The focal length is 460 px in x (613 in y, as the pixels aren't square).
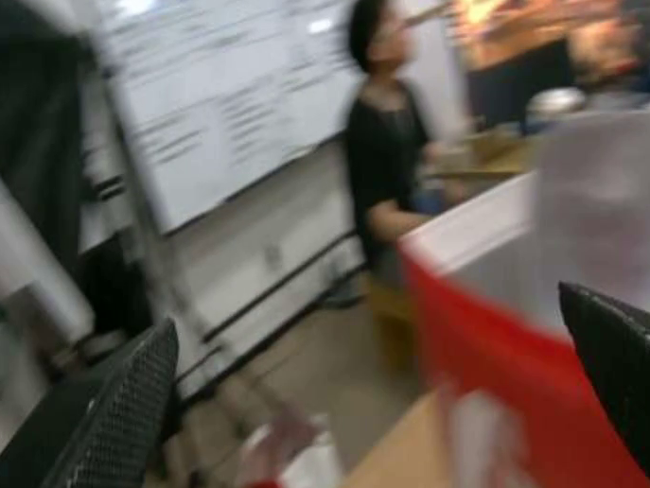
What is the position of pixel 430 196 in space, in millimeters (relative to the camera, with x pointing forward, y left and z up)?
(1762, -399, 134)

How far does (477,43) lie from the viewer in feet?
4.12

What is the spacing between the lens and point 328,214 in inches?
114.78

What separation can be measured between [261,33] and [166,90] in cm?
55.5

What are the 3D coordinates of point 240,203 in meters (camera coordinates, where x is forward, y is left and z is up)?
(2.587, 0.472, 0.165)

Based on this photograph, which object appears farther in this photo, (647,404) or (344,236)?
(344,236)

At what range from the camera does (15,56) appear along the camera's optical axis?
885mm

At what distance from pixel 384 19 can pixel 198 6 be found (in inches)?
43.08

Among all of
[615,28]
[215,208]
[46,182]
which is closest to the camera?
[46,182]

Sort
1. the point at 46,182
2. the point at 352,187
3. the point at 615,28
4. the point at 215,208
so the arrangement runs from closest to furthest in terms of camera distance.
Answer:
the point at 46,182
the point at 615,28
the point at 352,187
the point at 215,208

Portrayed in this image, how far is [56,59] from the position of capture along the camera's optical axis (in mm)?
951

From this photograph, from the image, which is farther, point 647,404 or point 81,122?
point 81,122

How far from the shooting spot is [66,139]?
3.050 ft

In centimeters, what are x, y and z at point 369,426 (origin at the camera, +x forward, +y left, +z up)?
(187.6, -18.3, -56.6)

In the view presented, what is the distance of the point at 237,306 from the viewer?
2.63 m

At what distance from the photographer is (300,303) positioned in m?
2.82

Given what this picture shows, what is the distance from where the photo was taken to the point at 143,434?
0.10 meters

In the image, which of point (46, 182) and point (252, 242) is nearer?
point (46, 182)

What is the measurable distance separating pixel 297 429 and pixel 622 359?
57.91 inches

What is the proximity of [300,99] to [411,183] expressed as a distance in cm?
103.4

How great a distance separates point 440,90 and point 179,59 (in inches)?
66.42

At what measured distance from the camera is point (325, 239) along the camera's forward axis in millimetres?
2920

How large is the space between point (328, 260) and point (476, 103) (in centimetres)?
171.5
